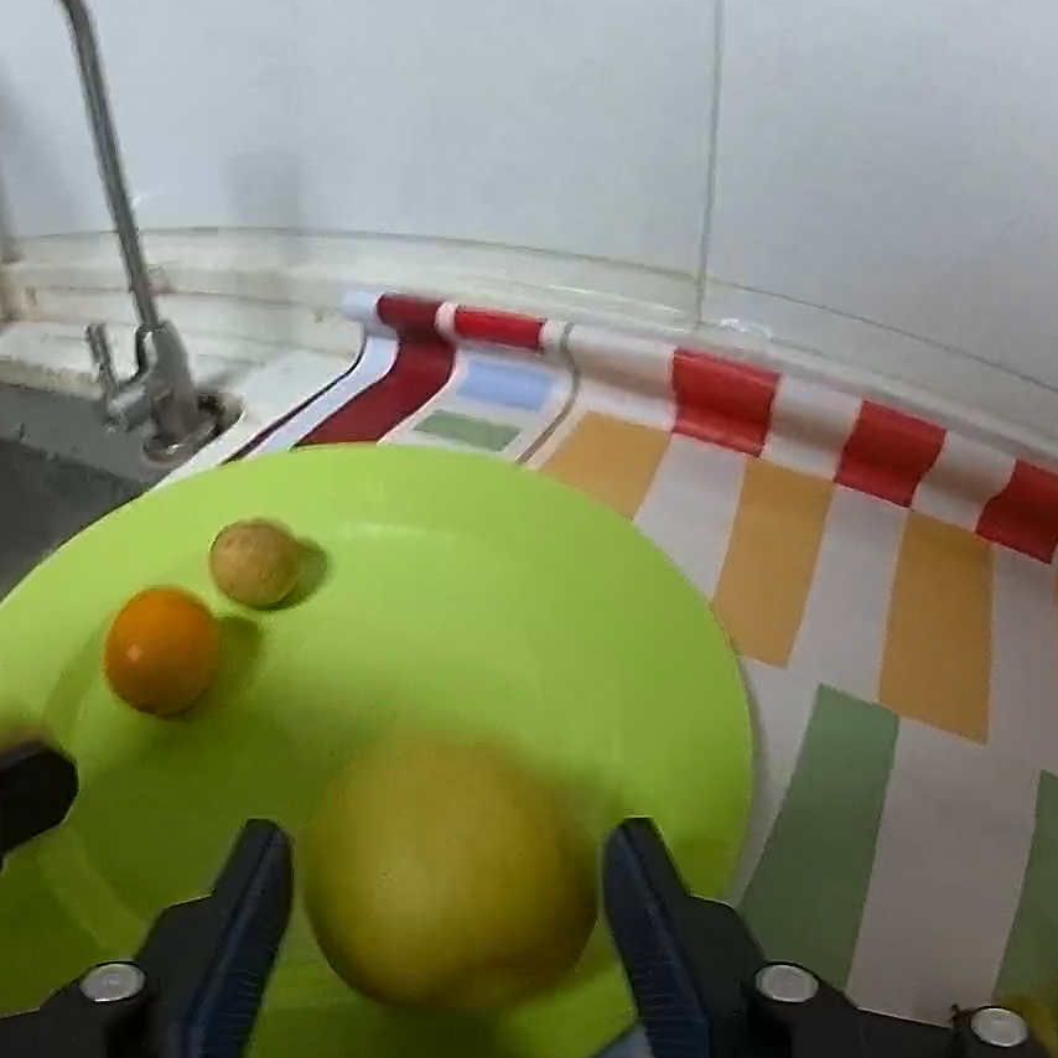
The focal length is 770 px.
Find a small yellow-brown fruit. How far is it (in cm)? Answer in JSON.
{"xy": [254, 560], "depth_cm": 21.4}
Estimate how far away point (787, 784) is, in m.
0.182
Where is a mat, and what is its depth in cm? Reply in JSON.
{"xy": [871, 548], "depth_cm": 24.4}
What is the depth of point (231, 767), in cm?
19.1
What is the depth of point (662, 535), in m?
0.254
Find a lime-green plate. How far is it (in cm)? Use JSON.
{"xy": [499, 585], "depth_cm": 22.7}
